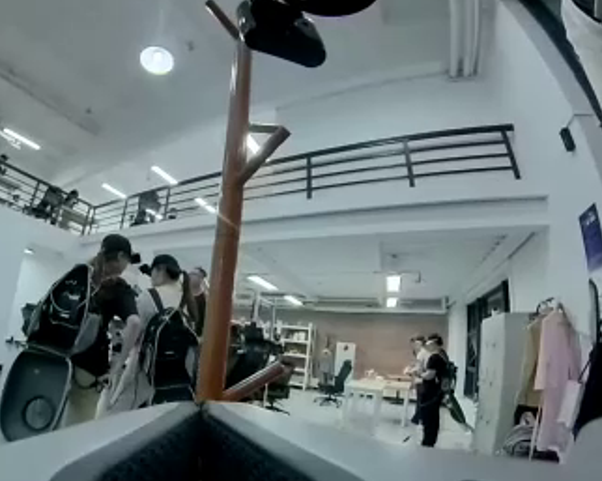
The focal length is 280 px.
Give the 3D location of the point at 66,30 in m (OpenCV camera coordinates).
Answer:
(-3.877, -4.135, 3.417)

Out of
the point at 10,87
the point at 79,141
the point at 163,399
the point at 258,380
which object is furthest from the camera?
the point at 79,141

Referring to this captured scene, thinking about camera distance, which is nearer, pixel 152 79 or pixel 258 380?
pixel 258 380

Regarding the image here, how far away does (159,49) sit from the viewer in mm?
3598

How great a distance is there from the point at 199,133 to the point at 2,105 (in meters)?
5.276

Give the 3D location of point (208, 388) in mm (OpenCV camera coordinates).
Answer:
(-99, 175, 294)

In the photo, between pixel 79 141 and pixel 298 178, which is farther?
pixel 79 141

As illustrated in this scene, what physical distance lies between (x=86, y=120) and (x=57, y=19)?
2770 millimetres

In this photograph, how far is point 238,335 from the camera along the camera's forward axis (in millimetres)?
2110

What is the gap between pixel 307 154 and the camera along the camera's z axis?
4335mm

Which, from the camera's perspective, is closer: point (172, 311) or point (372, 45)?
point (172, 311)

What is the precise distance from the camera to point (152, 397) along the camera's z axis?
1285 mm

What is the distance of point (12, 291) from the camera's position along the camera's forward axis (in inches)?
102.69

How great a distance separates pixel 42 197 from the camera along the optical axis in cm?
446.1

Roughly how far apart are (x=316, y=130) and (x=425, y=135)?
168.7 centimetres

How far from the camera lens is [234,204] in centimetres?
37.9

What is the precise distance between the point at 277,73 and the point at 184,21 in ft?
6.091

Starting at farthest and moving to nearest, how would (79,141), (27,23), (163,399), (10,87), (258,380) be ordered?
(79,141), (10,87), (27,23), (163,399), (258,380)

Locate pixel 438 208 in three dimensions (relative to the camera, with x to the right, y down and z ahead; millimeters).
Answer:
(1599, -372, 3400)

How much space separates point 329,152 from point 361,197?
3.287ft

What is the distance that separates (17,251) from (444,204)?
5.833 meters

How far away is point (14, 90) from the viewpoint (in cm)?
399.8

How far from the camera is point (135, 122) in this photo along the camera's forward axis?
5759mm
